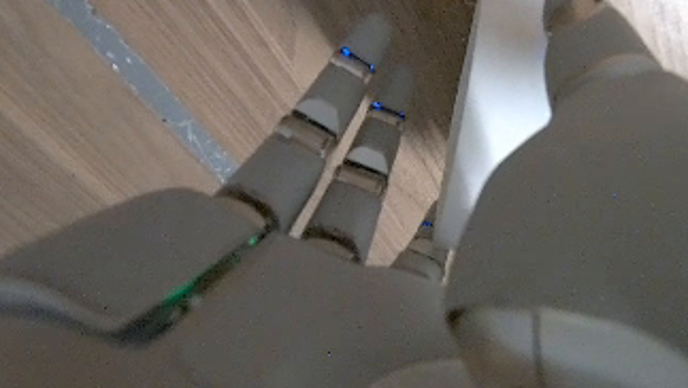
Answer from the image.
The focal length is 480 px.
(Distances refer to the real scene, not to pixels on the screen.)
What distance separates pixel [525, 212] from pixel [197, 299]? A rough figure will do.
-> 0.04 metres.
Identify whichever of pixel [158, 143] and pixel [322, 344] lies farther from the camera.
(A) pixel [322, 344]
(B) pixel [158, 143]
-> B
distance from camera to pixel [197, 299]?
(A) 0.01 metres
(B) 0.04 metres
(C) 0.07 metres
(D) 0.02 metres
-> C
What's the 3D distance pixel [158, 143] to pixel [635, 237]?
(A) 0.27 metres
(B) 0.15 metres
-> A
